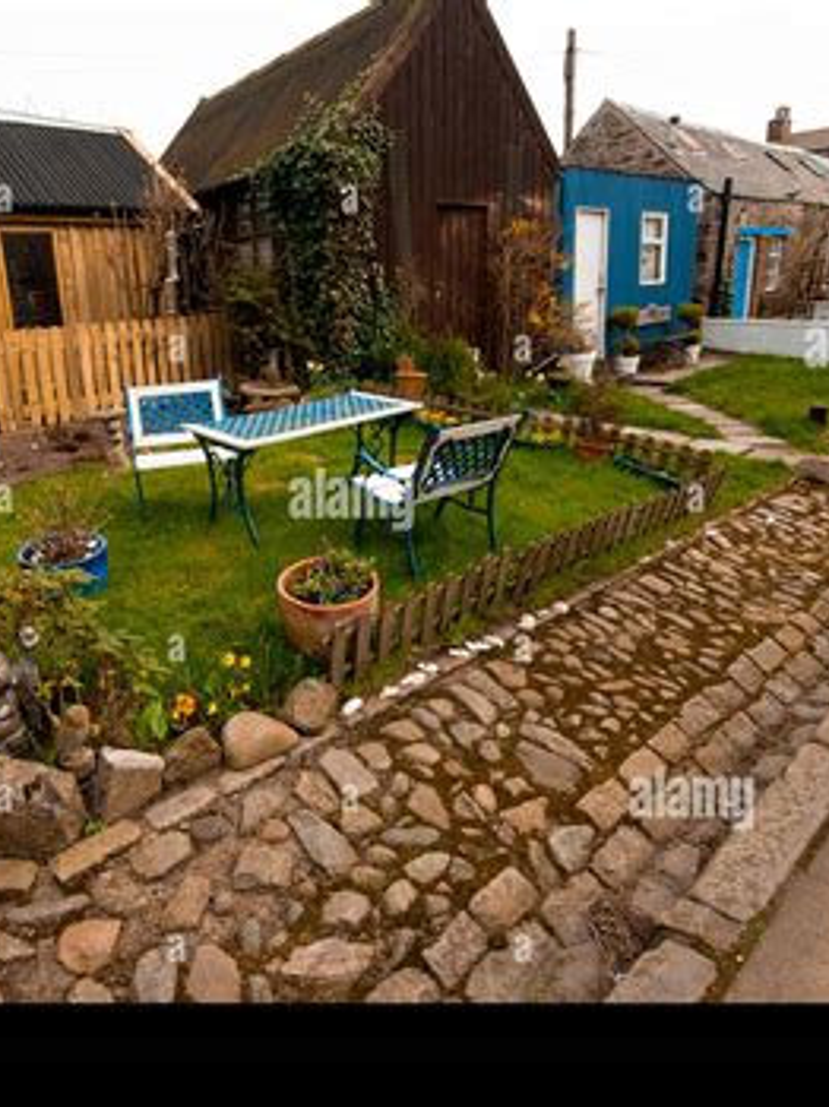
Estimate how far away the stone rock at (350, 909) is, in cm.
278.5
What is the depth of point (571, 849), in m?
3.203
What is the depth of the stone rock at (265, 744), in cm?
347.8
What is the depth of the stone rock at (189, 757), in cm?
334.4
